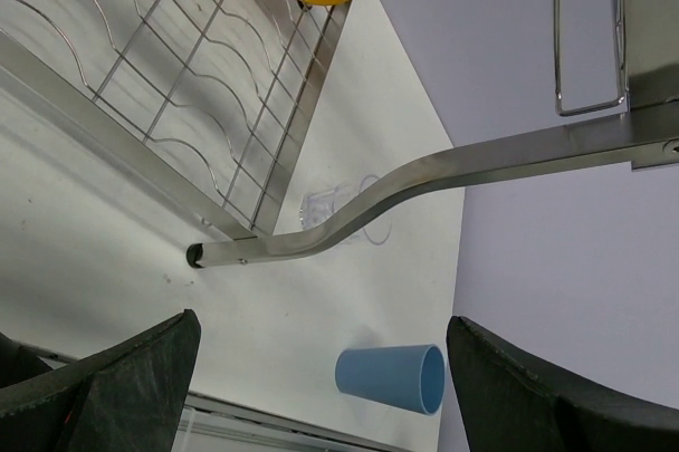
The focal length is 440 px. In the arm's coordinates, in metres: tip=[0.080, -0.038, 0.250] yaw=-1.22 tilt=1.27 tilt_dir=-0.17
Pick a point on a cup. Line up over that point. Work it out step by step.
Cup: pixel (401, 376)
Going straight down, the gripper lands at: (7, 313)
Offset right in the picture ≈ 0.371 m
Offset up in the picture ≈ -0.072 m
Picture right, in the arm's axes = (cos(yaw), sin(yaw)) = (cos(-1.22), sin(-1.22)) = (0.344, -0.939)
Picture up, in the arm's axes = (-sin(yaw), cos(yaw)) = (0.939, 0.344)
Move = offset right × picture right + offset up × picture up = 0.371 × (0.344, -0.939) + (-0.072) × (0.939, 0.344) = (0.060, -0.373) m
Goal = tip + move = (0.080, -0.038) + (0.060, -0.373) = (0.140, -0.411) m
Distance to move = √(0.060² + (-0.373)²) = 0.378 m
Lined up before moving (within 0.02 m)? 0.378 ≥ 0.02, so no
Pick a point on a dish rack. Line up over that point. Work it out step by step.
Dish rack: pixel (192, 92)
Going straight down, the gripper lands at: (7, 313)
Offset right in the picture ≈ 0.133 m
Offset up in the picture ≈ 0.210 m
Picture right, in the arm's axes = (cos(yaw), sin(yaw)) = (cos(-1.22), sin(-1.22)) = (0.344, -0.939)
Picture up, in the arm's axes = (-sin(yaw), cos(yaw)) = (0.939, 0.344)
Move = offset right × picture right + offset up × picture up = 0.133 × (0.344, -0.939) + 0.210 × (0.939, 0.344) = (0.243, -0.053) m
Goal = tip + move = (0.080, -0.038) + (0.243, -0.053) = (0.323, -0.091) m
Distance to move = √(0.243² + (-0.053)²) = 0.249 m
Lined up before moving (within 0.02 m)? 0.249 ≥ 0.02, so no
